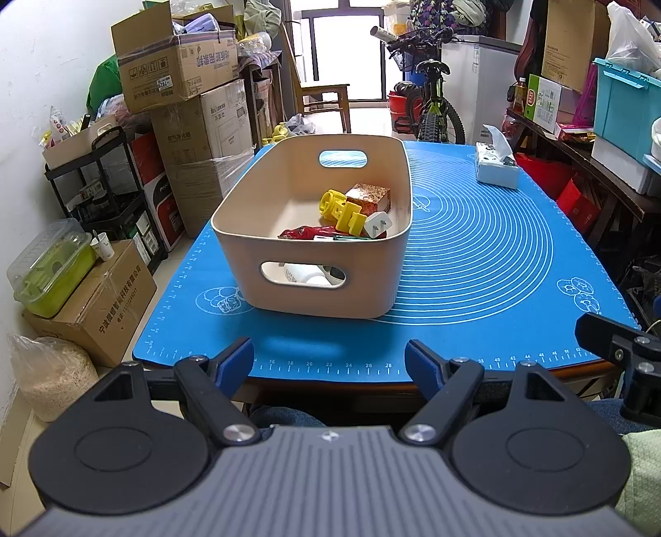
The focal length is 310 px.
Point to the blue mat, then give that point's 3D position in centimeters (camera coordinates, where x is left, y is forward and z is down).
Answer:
(475,264), at (-19.3, 38.9, -0.6)

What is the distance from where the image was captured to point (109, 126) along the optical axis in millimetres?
760

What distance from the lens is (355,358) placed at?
298 millimetres

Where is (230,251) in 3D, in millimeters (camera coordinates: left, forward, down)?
(99, 282, -17)

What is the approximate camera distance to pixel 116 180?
3.142 feet

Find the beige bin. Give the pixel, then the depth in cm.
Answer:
(313,231), 42.1 cm

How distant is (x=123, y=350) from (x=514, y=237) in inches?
42.87

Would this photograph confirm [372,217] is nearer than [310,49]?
Yes

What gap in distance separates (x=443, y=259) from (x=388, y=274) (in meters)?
0.159

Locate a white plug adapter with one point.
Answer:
(378, 225)

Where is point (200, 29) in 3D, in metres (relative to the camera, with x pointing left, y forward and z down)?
(0.488, 0.786, -0.872)

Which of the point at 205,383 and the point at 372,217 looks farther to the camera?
the point at 372,217

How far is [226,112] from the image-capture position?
103.1cm

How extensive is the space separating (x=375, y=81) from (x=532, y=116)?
233.7 centimetres

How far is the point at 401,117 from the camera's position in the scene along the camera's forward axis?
6.991ft

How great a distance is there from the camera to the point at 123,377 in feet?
0.239

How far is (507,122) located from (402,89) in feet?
3.325

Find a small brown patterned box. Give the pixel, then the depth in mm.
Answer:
(369,196), 458 mm

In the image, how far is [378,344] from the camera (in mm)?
309

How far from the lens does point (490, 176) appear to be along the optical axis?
55.9cm

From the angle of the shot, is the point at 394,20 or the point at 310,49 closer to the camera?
the point at 394,20
